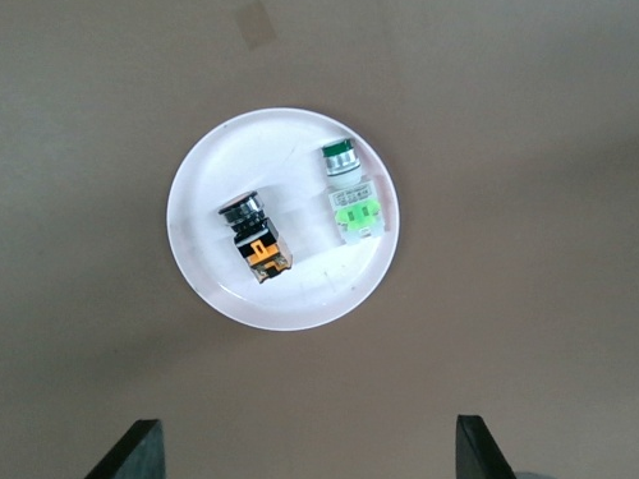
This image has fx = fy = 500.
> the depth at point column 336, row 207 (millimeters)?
388 mm
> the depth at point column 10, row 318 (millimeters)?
428 mm
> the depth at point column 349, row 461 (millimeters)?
487 mm
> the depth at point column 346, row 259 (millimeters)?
427 mm
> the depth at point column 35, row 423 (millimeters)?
458 mm
